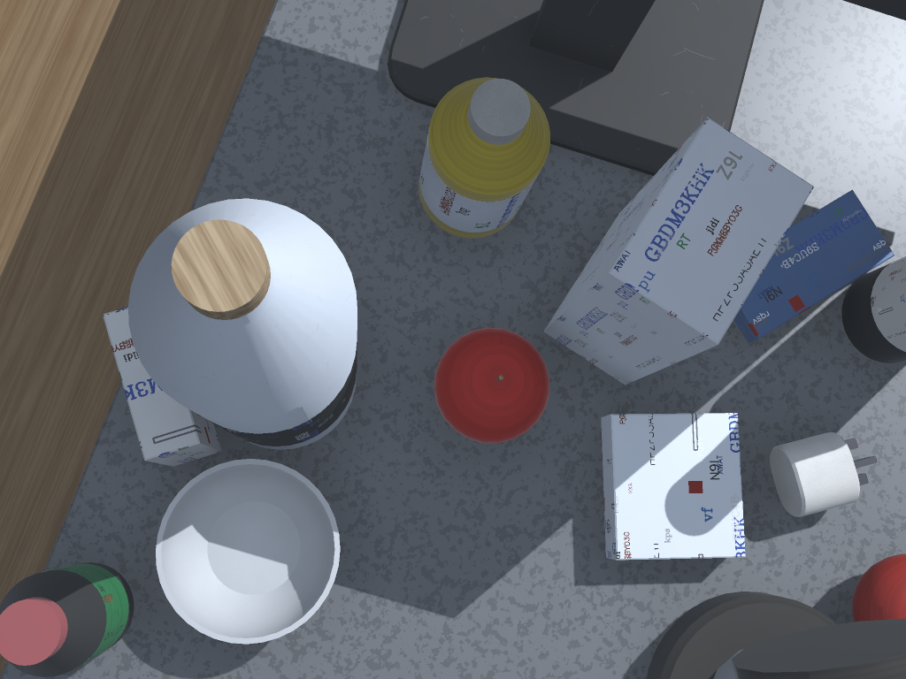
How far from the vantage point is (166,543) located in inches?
23.95

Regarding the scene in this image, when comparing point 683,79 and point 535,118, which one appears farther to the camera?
point 683,79

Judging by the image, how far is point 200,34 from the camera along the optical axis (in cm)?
132.8

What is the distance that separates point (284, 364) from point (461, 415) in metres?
0.22

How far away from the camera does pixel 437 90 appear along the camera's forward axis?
2.233ft

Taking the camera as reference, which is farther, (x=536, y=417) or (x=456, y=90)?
(x=536, y=417)

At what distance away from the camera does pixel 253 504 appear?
64.0cm

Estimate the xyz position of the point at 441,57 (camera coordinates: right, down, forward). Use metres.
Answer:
(-0.007, -0.175, 0.684)

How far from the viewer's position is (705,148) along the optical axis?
51.3cm

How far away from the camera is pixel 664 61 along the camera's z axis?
0.70 metres

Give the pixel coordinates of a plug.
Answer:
[817,473]

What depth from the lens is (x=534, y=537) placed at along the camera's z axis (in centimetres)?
65.6

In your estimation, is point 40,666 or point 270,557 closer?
point 40,666

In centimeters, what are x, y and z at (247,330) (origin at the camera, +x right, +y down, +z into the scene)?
(-7.0, -0.3, 37.7)

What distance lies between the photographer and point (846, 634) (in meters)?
0.53

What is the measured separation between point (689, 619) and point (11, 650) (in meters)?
0.36

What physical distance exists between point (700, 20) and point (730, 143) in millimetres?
221

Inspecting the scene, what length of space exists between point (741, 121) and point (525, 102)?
219mm
